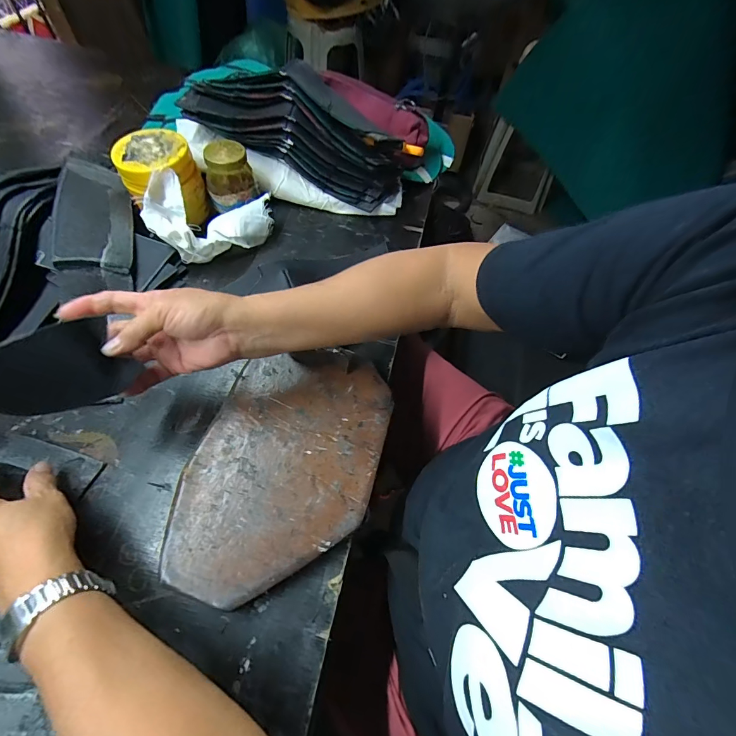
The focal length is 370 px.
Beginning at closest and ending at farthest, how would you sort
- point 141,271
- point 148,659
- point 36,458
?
point 148,659, point 36,458, point 141,271

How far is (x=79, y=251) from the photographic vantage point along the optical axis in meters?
0.431

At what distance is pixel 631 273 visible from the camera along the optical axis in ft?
0.725

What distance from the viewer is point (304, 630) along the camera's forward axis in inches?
12.27

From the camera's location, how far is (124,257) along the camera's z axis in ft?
1.489

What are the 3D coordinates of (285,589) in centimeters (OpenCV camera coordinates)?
(-7.3, 19.6, 32.6)

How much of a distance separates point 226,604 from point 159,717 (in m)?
0.092

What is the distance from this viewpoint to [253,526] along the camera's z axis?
33.0cm

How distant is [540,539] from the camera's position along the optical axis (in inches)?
9.23

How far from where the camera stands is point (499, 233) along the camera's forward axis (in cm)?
67.7

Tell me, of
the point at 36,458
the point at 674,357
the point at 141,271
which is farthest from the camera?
the point at 141,271

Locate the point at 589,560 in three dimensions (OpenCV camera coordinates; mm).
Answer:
(121, 105, 202)

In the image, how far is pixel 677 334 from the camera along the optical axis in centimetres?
19.2

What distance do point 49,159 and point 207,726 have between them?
797 mm

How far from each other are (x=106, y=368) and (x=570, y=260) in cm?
36.9

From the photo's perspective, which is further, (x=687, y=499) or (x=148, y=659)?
(x=148, y=659)

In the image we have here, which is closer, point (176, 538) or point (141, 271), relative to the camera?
point (176, 538)

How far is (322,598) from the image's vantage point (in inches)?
12.74

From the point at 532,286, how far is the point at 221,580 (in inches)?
13.60

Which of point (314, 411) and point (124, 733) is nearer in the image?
point (124, 733)

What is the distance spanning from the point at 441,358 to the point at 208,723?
0.468 meters

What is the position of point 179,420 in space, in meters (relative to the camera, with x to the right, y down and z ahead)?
(-0.203, 0.056, 0.399)

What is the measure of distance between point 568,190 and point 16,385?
1977 millimetres
